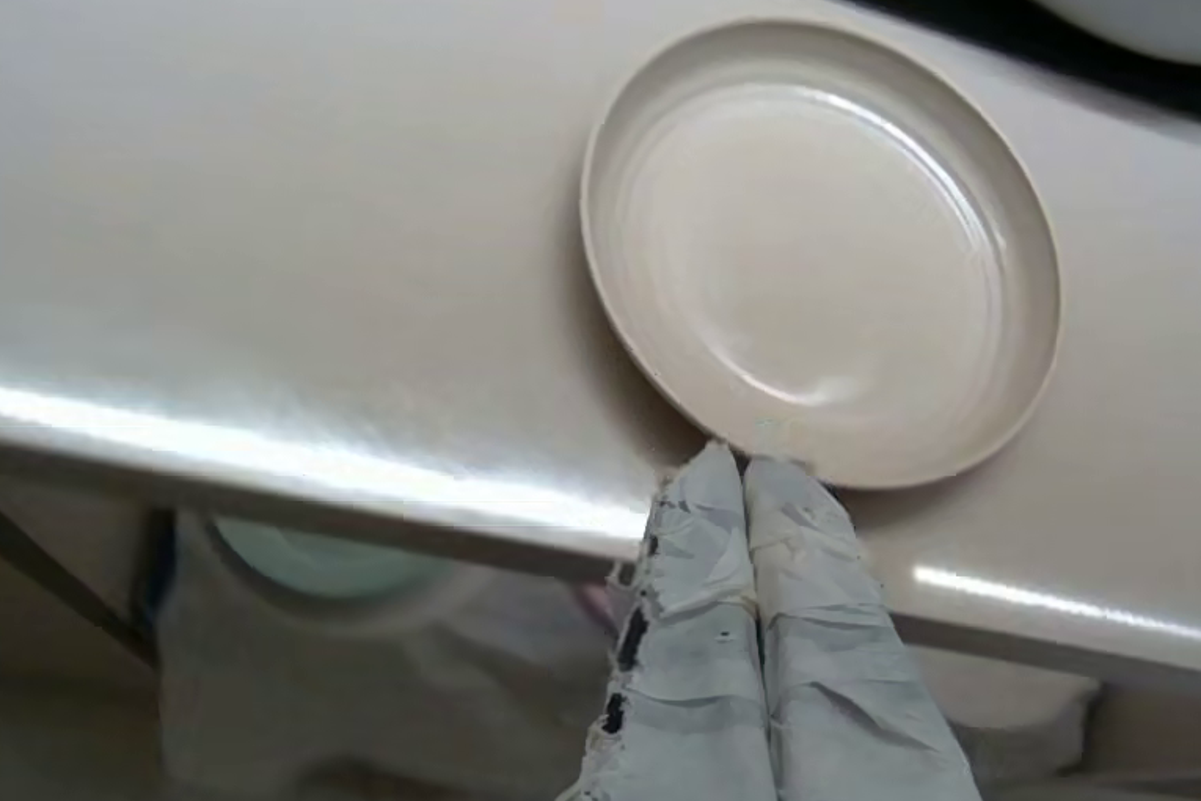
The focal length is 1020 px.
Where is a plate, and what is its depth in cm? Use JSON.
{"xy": [820, 248], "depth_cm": 40.8}
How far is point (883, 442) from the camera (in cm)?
39.2
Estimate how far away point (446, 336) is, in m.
0.358
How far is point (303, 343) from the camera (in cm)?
34.4
